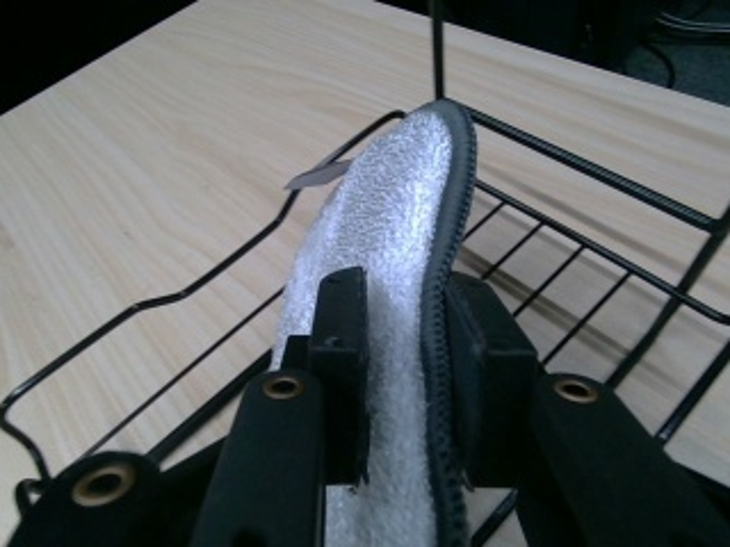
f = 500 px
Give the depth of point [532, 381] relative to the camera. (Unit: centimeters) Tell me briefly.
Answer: Seen from the camera, point [532, 381] lies at a depth of 7.0 centimeters.
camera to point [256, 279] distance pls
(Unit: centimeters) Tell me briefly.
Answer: Looking through the camera, point [256, 279] is about 24.1 centimeters away.
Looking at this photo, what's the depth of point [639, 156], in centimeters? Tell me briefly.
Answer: The estimated depth of point [639, 156] from the camera is 24.7 centimeters.
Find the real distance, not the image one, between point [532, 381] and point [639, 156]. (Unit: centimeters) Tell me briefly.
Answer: Measured point to point, point [532, 381] and point [639, 156] are 22.2 centimeters apart.
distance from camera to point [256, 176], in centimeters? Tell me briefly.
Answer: Seen from the camera, point [256, 176] lies at a depth of 28.8 centimeters.
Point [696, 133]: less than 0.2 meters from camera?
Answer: No.
